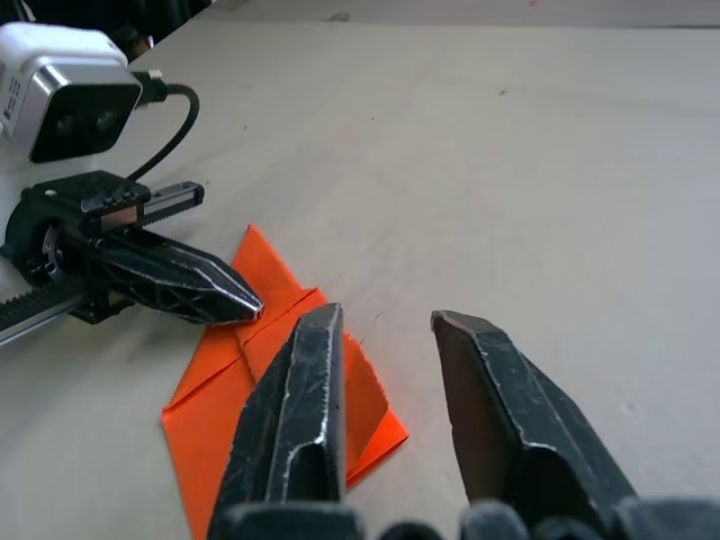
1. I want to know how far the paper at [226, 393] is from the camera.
170 mm or so.
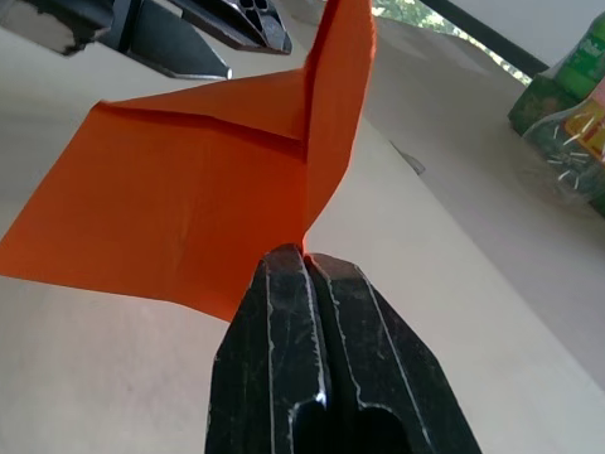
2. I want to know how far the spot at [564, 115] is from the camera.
367 mm or so.
